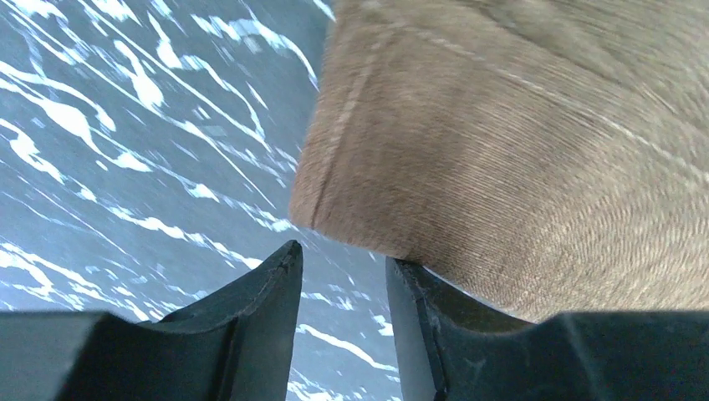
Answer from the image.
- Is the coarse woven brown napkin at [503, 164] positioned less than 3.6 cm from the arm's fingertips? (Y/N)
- N
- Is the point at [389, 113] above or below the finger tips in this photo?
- above
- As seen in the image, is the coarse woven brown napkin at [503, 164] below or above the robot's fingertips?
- above
